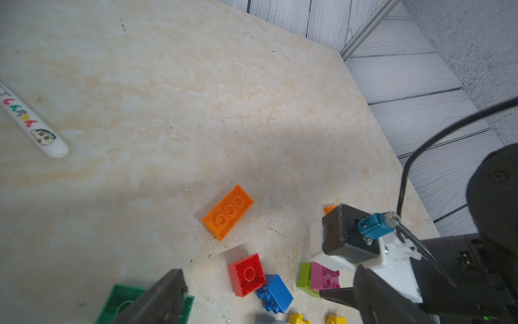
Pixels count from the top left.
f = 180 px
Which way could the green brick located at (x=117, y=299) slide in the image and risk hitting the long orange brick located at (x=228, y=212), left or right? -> right
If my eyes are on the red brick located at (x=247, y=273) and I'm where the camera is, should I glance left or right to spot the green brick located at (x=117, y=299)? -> left
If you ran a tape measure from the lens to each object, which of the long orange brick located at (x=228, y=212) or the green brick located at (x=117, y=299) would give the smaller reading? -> the green brick
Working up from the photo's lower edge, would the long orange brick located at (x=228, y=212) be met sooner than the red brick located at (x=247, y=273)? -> no
